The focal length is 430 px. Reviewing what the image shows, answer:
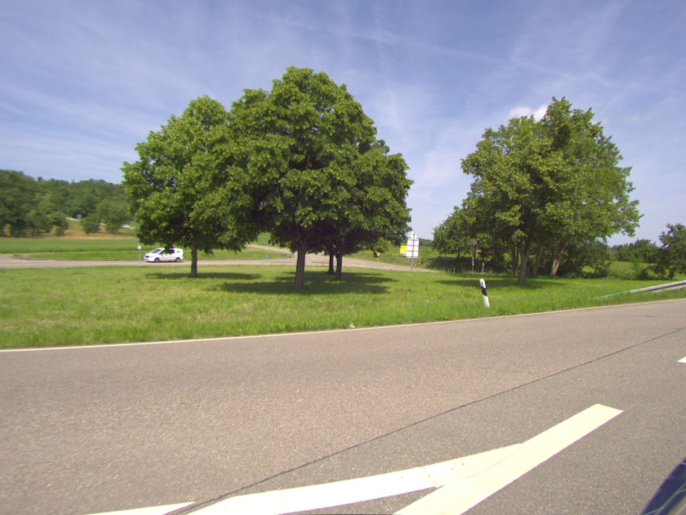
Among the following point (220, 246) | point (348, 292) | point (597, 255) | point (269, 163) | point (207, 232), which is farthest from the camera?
point (597, 255)

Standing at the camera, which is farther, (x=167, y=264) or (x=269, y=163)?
(x=167, y=264)

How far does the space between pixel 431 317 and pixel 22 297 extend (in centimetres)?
1550

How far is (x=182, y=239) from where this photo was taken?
3236cm

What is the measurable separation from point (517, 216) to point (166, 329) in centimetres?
2094

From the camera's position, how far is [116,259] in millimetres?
55793

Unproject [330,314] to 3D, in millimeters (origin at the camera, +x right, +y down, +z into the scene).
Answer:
(-332, 1447, 11186)

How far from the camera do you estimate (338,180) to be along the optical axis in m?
17.6

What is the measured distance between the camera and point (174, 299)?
1649cm

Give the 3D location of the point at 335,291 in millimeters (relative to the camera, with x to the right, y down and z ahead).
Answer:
(-404, 1723, 22276)

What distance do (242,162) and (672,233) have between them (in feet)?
205

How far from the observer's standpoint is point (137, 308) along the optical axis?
44.7 feet

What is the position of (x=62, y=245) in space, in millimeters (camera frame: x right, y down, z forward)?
(-47579, -1990, 73315)

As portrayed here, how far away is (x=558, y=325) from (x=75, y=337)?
9.71 m

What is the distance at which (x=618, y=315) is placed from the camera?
1100cm

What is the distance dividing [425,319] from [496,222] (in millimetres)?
18859

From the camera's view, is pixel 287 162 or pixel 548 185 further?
pixel 548 185

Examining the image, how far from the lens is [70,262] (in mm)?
49719

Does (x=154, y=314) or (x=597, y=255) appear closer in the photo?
(x=154, y=314)

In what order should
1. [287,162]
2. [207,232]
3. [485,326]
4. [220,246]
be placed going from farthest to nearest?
1. [207,232]
2. [220,246]
3. [287,162]
4. [485,326]

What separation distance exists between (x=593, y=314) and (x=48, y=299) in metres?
18.4

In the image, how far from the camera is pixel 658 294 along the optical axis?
15.4 metres

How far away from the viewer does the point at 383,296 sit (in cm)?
1916
